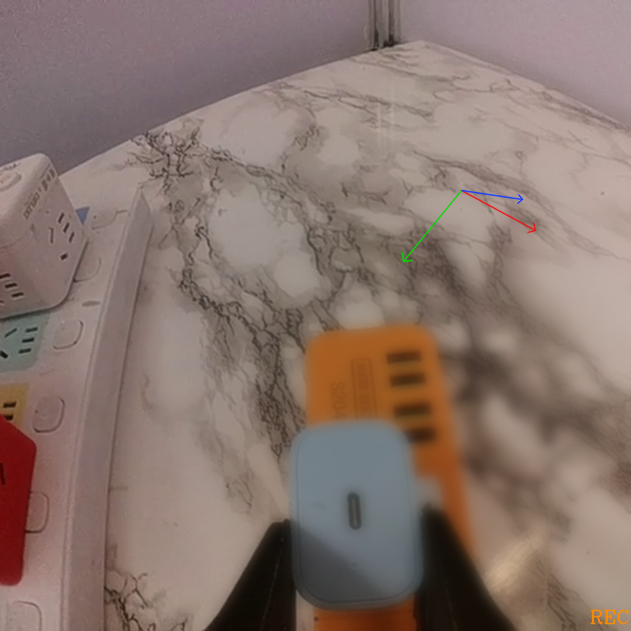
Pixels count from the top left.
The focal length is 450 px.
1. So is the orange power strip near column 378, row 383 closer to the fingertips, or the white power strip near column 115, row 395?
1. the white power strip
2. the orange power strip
2. the orange power strip
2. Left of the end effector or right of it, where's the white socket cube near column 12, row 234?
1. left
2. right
1. left
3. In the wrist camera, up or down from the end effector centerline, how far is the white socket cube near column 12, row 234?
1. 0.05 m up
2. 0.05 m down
1. 0.05 m up
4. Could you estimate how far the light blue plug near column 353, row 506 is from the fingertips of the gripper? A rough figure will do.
0.01 m
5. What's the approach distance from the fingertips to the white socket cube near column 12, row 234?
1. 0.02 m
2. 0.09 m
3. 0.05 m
2. 0.09 m
